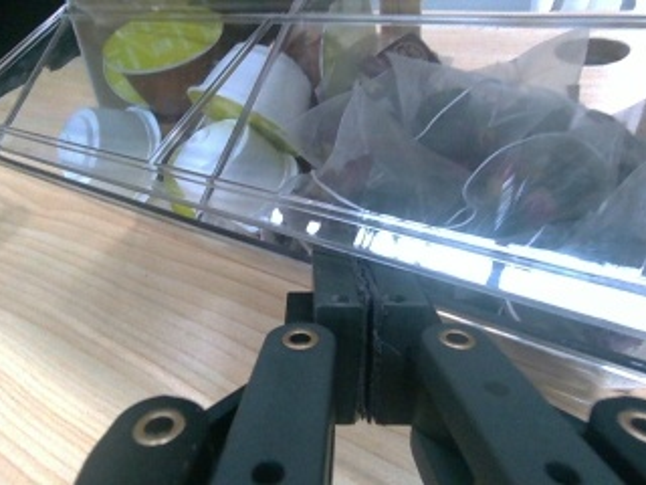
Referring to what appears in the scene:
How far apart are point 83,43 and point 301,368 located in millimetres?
225

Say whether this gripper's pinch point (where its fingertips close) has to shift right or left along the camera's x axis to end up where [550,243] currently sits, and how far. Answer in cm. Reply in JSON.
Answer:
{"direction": "right", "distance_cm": 5.5}

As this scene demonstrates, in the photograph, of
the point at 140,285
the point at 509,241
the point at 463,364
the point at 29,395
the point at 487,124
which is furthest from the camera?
the point at 140,285

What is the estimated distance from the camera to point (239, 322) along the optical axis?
0.667 feet

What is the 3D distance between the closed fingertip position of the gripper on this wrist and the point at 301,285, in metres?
0.103

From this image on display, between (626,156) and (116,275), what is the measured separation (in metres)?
0.235

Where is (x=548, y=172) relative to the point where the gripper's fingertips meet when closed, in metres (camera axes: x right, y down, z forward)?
(0.060, -0.027, 0.018)

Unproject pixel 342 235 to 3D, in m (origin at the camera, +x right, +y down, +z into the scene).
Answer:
(0.005, -0.002, 0.125)

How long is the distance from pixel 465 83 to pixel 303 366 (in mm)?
130

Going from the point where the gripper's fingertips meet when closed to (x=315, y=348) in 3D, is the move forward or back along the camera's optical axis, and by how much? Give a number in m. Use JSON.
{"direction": "back", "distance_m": 0.044}

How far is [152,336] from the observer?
206 mm

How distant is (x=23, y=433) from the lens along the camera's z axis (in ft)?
0.589

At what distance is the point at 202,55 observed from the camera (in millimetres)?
177

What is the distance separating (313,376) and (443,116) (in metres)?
0.121

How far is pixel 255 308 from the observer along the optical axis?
0.208 meters

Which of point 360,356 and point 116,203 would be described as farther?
point 116,203

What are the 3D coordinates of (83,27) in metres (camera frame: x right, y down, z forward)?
(-0.119, -0.107, 0.213)

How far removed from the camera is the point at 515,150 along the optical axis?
139mm

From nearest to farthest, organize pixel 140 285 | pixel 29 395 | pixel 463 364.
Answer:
1. pixel 463 364
2. pixel 29 395
3. pixel 140 285

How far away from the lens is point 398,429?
15.8 cm

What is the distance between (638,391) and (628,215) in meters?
0.079

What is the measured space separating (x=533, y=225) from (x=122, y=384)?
0.571 ft

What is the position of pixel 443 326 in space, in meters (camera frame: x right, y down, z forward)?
(0.020, 0.014, 0.075)

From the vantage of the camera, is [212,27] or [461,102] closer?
[461,102]

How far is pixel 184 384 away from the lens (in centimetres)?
18.4

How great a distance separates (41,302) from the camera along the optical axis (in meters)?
0.234

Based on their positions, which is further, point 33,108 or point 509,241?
point 33,108
